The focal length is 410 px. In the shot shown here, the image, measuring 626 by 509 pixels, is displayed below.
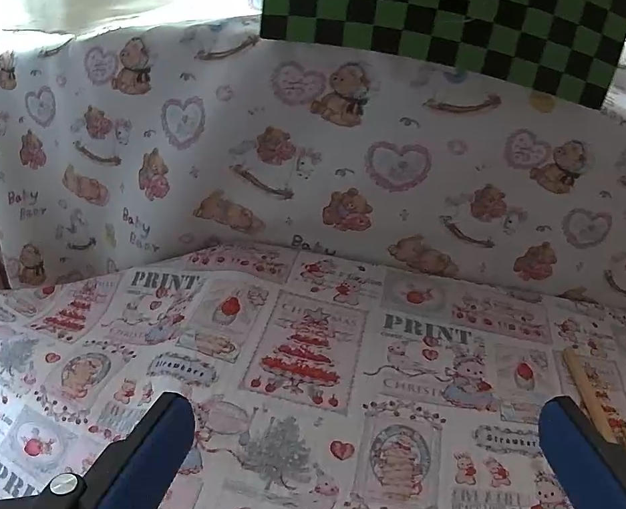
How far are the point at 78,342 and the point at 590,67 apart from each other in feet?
1.05

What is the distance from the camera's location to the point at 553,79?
6.25 inches

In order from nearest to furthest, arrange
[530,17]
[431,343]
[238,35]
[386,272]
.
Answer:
1. [530,17]
2. [238,35]
3. [431,343]
4. [386,272]

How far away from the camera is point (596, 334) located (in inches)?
9.22

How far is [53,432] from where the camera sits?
0.16 metres

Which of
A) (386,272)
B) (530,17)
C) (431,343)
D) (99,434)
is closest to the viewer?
(530,17)

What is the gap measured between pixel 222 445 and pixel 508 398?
14.8cm

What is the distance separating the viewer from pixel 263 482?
153mm

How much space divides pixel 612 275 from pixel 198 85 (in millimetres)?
303

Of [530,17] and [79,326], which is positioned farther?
[79,326]

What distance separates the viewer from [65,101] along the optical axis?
0.24m

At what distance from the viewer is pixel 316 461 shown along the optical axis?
6.42 inches

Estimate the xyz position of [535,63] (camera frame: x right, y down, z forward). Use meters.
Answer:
(0.100, -0.091, 0.156)

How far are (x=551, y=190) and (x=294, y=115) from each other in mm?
157

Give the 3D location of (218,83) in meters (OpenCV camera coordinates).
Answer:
(-0.055, -0.096, 0.213)

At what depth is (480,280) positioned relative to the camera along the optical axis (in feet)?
0.87

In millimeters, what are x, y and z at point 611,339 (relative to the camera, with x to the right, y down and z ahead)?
(210, 59, 231)

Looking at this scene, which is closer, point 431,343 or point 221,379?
point 221,379

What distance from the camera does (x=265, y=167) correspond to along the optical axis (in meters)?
0.24

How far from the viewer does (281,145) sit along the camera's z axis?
23.2 cm

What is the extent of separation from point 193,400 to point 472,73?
21.3cm

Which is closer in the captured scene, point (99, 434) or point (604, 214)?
point (99, 434)

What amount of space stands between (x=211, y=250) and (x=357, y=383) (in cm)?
13.7
